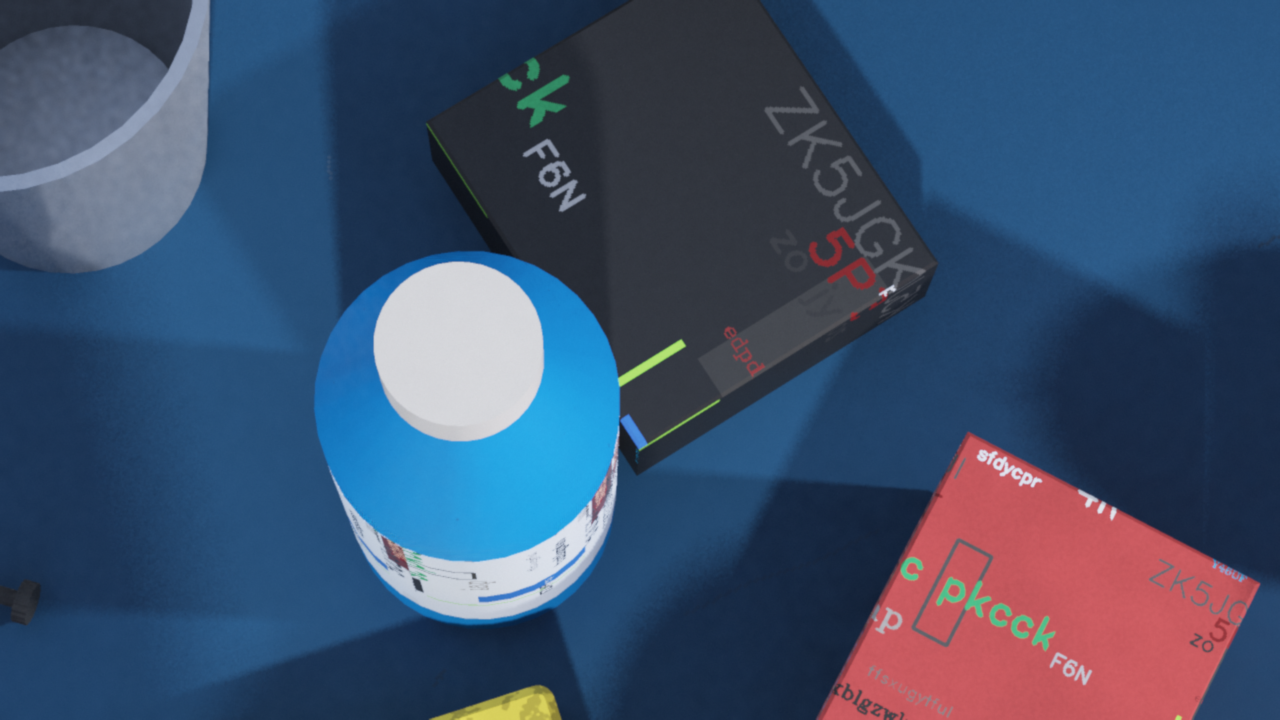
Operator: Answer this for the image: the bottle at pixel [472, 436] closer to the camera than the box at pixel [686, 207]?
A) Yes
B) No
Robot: A)
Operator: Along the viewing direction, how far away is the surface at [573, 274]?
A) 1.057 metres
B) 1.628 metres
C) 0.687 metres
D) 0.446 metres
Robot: C)
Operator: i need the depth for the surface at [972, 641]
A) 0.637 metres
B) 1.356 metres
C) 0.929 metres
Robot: A)
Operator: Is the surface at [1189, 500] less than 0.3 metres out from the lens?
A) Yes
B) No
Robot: B)
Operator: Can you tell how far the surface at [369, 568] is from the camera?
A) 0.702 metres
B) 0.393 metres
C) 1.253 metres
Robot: A)
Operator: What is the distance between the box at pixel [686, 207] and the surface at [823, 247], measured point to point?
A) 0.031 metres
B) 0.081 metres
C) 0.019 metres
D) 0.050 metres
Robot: A)
